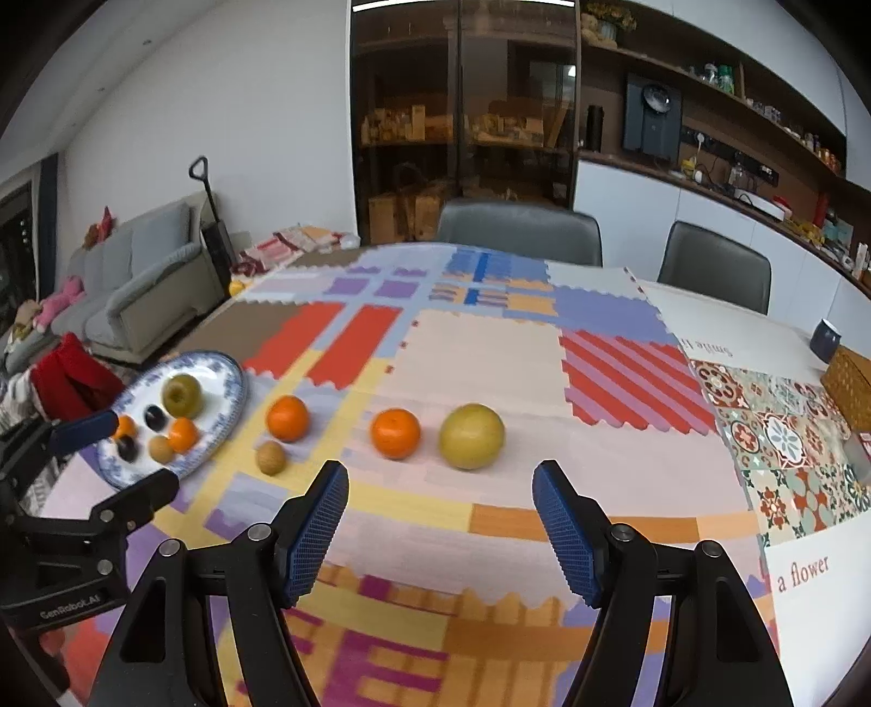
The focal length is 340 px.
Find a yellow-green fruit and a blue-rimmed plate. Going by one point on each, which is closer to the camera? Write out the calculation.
Yellow-green fruit: pixel (473, 430), depth ≈ 23.6 cm
Blue-rimmed plate: pixel (219, 374), depth ≈ 33.6 cm
Depths: 23.6 < 33.6
Answer: yellow-green fruit
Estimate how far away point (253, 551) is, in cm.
6.3
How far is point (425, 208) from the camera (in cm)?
127.4
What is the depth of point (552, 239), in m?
0.653
